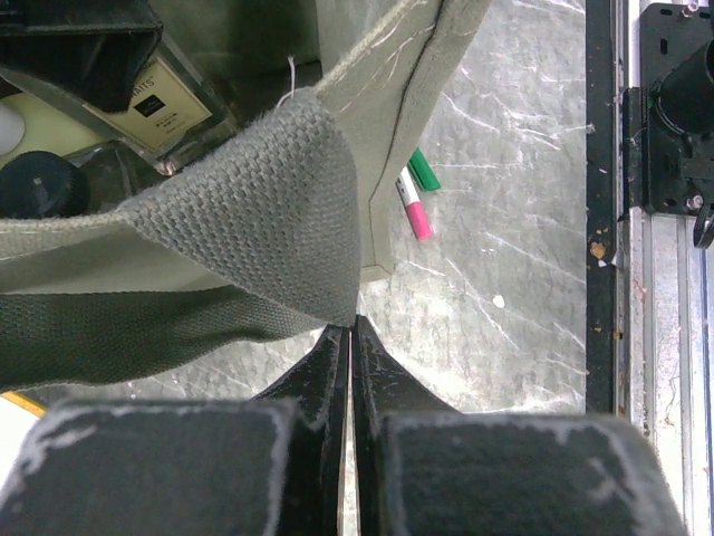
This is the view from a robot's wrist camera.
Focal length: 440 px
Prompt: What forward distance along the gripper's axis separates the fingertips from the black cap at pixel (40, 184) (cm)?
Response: 6.7 cm.

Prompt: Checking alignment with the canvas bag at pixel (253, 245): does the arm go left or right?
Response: Left.

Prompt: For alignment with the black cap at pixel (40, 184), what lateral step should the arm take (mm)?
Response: Left: 140 mm.

